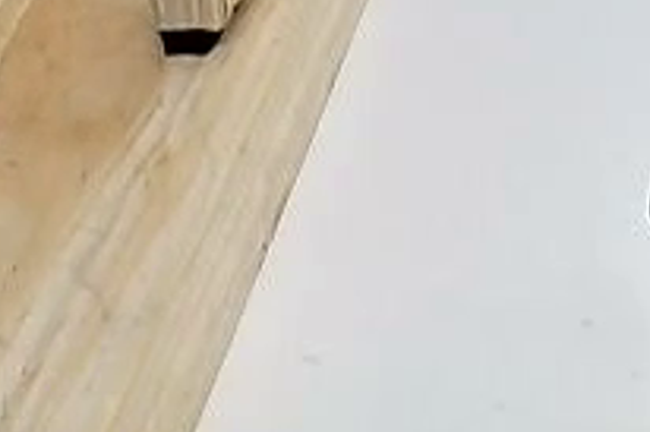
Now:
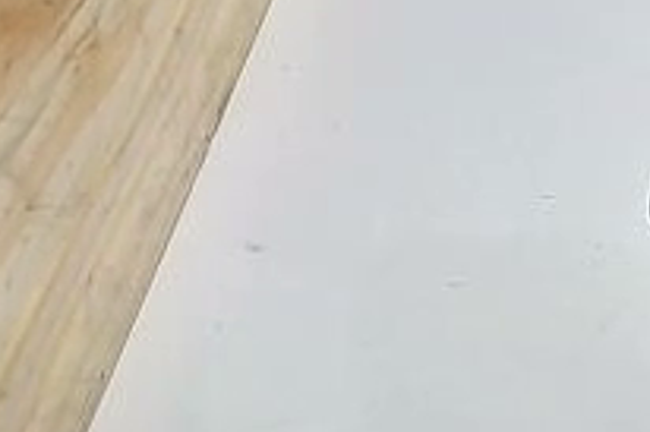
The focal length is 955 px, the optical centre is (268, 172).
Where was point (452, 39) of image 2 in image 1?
[496, 160]
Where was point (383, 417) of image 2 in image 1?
out of view
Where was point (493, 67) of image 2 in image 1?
[535, 191]
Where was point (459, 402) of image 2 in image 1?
out of view
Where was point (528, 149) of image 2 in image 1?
[569, 274]
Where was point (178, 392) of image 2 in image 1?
out of view
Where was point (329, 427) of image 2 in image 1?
out of view
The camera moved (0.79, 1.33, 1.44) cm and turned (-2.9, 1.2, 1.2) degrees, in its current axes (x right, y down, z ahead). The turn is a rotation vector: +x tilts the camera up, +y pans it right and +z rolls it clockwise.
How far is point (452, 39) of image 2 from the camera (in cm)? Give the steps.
In image 1: (496, 160)
Lens distortion: small
Corrected for the turn = (496, 160) rotated by (2.9, -1.2, -1.2) degrees = (475, 107)
Parallax in y = 107 - 39 = 68 px
Pixels from centre = 107 - 172 = -65 px
Depth = (focal length * move down - pixels from centre * move ahead) / parallax = (955 * 1.33 - (-65) * 1.44) / 68 = (1270.15 - (-93.6)) / 68 = 1363.75 / 68 = 20.1 cm
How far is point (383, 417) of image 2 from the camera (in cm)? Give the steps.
In image 1: out of view, so can't triangulate
Depth by eye ≈ 15.1 cm
